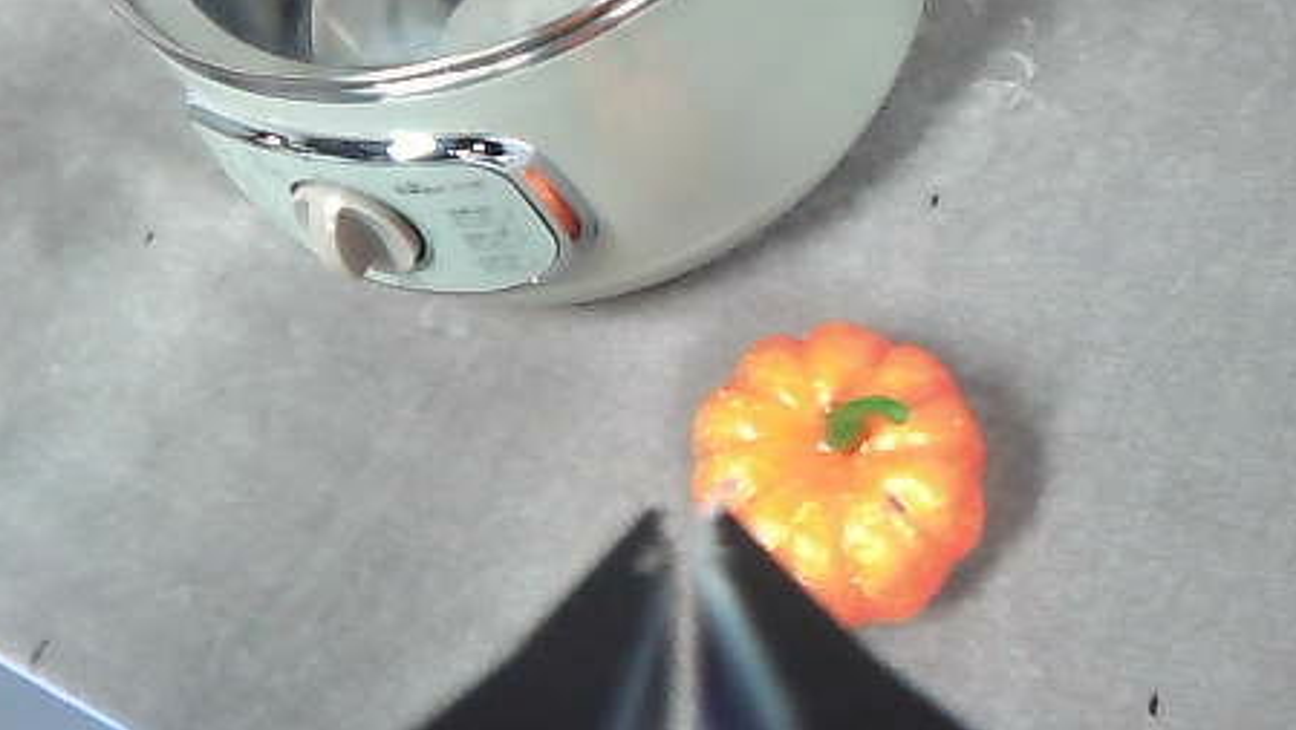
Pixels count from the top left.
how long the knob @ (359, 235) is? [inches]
1.4 inches
